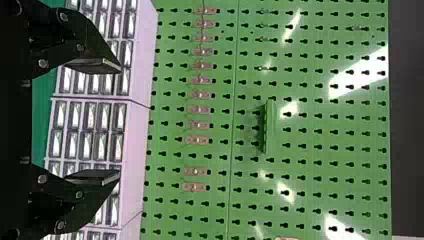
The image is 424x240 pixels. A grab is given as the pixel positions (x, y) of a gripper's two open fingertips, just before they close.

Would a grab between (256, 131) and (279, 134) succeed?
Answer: Yes

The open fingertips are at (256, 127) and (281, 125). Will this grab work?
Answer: Yes

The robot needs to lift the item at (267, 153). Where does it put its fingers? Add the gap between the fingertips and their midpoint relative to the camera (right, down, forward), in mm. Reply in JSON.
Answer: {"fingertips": [[260, 128], [277, 129]], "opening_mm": 50, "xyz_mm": [167, 21, 646]}

